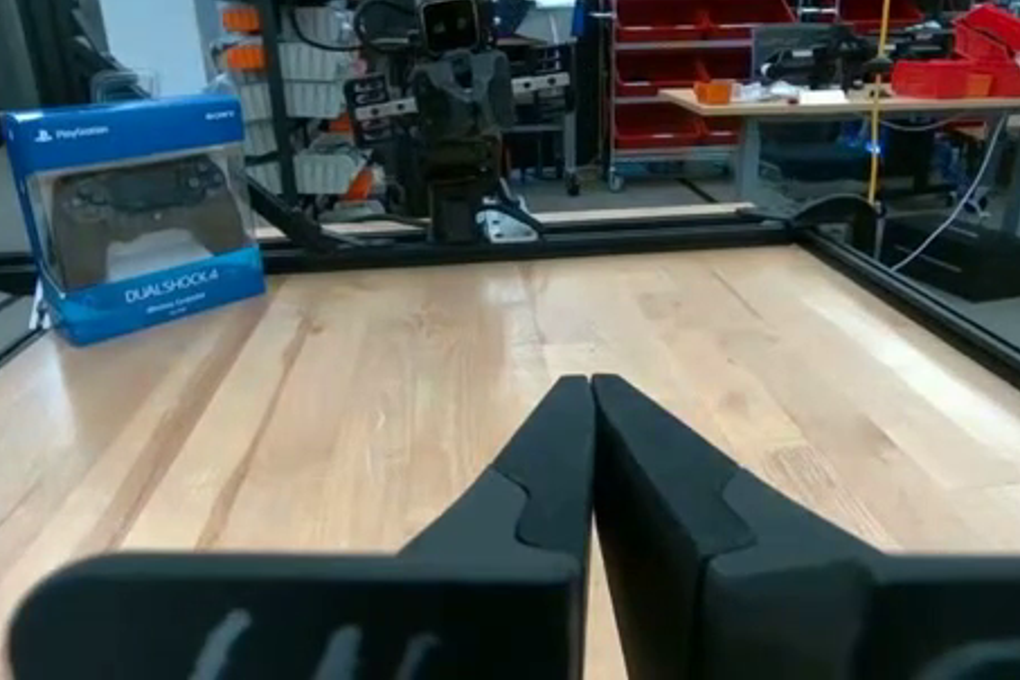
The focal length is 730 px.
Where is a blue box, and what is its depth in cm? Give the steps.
Location: (129, 170)
Edges: (119, 104), (150, 325)
Span in pixels = √((150 − 119)² + (325 − 104)²) = 223 px
Actual span ≈ 18.2 cm
Distance from the camera = focal length × actual span / span in pixels = 730 × 18.2 / 223 = 59.6 cm
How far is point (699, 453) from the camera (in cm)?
7.7
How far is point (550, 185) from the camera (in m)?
4.424
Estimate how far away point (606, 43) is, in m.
4.048
